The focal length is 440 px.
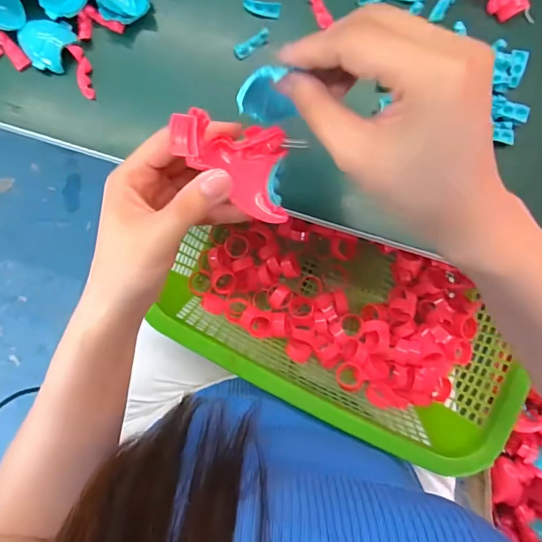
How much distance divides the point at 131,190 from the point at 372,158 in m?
0.136

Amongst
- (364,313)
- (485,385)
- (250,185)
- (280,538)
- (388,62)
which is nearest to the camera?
(388,62)

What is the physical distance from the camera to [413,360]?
44.3 cm

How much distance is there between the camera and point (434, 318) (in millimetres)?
455

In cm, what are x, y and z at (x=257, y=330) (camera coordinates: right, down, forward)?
(-1.4, 5.7, 45.4)

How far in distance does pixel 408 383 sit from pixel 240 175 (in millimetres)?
301

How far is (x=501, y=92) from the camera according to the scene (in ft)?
1.111

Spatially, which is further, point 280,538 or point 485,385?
point 485,385

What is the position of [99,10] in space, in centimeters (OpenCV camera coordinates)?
(-12.9, -19.6, 30.6)

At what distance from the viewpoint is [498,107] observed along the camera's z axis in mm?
338

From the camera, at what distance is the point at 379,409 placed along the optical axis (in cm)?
43.8

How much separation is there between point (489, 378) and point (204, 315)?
0.889ft

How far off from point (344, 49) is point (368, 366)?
337 millimetres

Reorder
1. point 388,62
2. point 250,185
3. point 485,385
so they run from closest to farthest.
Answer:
point 388,62
point 250,185
point 485,385

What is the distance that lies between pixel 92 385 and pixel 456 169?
24.2cm

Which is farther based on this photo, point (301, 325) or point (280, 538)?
point (301, 325)

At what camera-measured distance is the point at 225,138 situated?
25.1cm

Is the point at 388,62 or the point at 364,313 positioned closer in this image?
the point at 388,62

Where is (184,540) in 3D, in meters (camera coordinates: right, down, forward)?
(-0.036, 0.109, 0.191)

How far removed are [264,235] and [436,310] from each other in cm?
19.0

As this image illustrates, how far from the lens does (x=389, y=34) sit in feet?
0.531

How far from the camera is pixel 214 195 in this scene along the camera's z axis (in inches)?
8.82

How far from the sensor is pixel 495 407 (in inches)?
15.92
